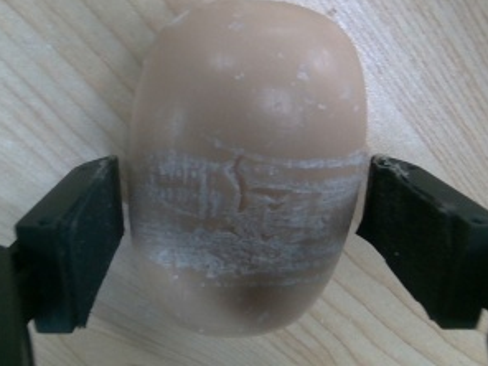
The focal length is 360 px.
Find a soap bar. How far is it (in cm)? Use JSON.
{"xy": [246, 160], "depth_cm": 7.0}
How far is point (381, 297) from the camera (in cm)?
12.8
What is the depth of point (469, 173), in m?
0.111
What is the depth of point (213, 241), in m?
0.077
